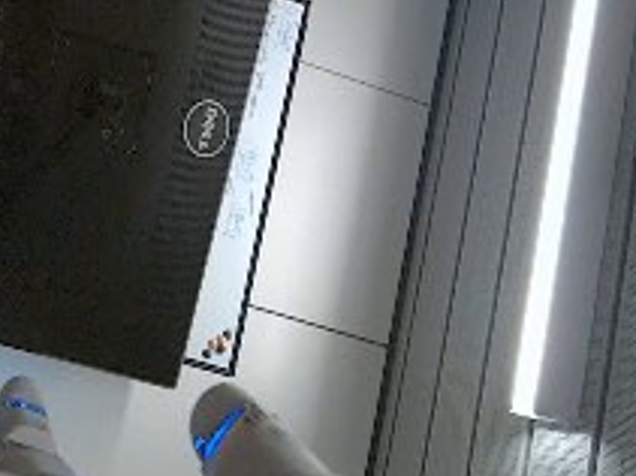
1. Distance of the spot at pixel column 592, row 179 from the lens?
1.97 m
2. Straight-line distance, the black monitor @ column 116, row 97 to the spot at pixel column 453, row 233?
1.72 m
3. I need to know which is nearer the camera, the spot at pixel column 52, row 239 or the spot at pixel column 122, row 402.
the spot at pixel column 52, row 239
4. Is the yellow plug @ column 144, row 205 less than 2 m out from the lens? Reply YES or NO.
not visible
